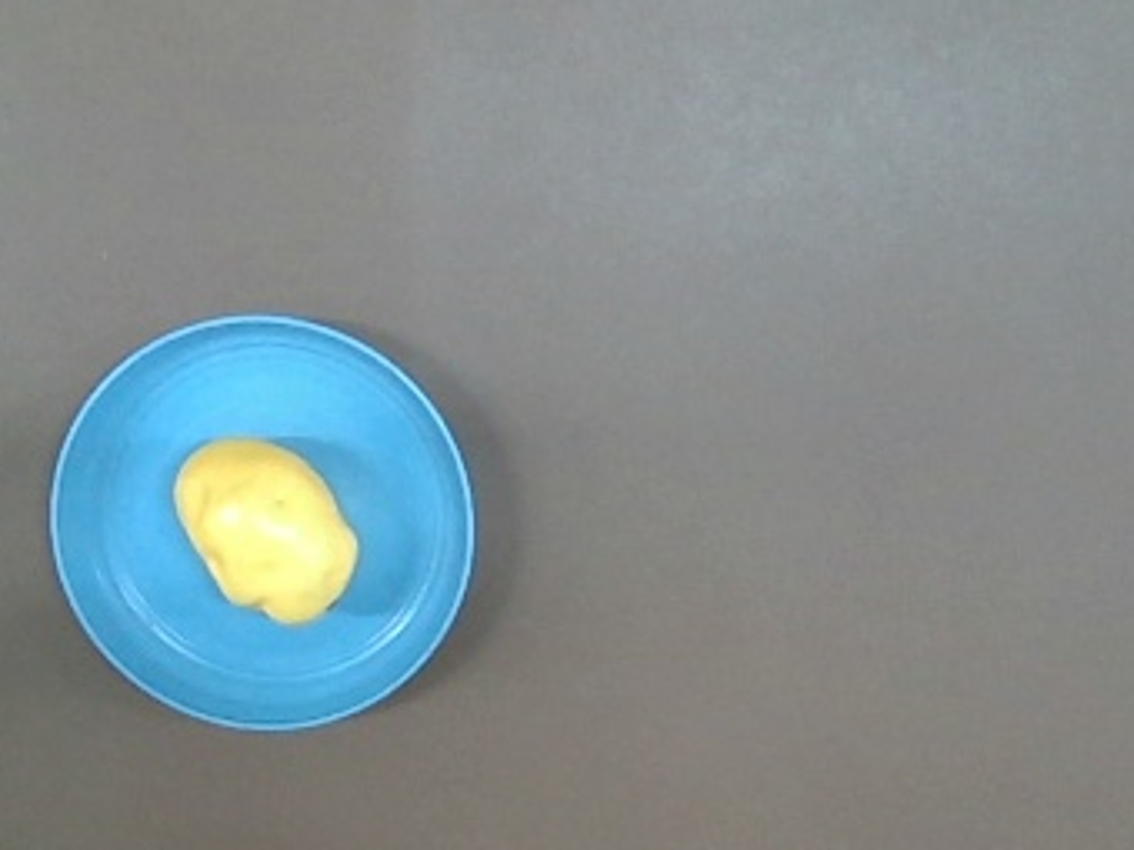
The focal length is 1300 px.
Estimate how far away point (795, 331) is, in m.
0.608
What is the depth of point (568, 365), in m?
0.611
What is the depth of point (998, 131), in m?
0.592
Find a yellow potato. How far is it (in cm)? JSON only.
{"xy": [265, 521], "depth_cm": 57.0}
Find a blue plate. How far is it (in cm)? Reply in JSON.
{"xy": [291, 381], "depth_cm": 60.7}
